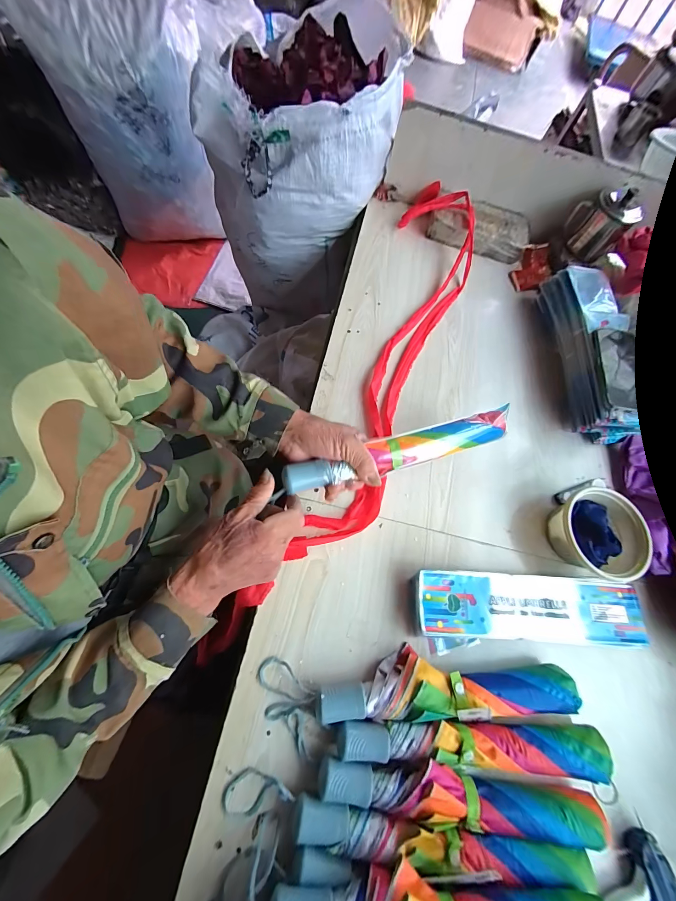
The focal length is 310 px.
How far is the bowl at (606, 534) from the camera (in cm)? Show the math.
Endpoints: (545, 531), (649, 531)
Real span ~ 16.5 cm
Span in the image = 649 - 545 = 104 px
Depth = focal length * real span / span in the image = 310 * 16.5 / 104 = 49.2 cm
